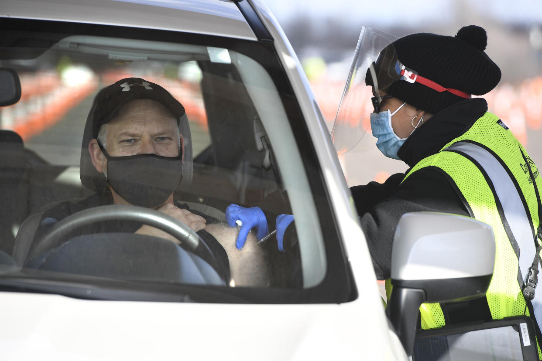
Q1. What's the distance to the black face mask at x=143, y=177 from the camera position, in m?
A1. 1.604m

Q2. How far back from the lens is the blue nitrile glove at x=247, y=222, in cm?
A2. 171.3cm

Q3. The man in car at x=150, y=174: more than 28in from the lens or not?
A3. yes

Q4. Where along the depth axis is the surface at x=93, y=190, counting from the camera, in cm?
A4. 159.5cm

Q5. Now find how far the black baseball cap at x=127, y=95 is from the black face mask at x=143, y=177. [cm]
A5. 26.8cm

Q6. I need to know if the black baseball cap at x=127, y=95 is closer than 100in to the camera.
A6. yes

